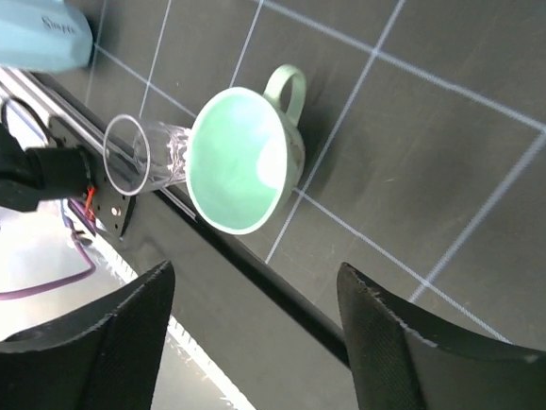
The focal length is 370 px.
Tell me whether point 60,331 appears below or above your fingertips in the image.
below
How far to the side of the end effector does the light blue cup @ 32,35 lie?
left 22.4 cm
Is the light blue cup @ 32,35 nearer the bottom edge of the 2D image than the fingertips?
no
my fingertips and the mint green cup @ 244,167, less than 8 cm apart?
no
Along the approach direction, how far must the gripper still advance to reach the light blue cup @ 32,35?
approx. 29.1 cm
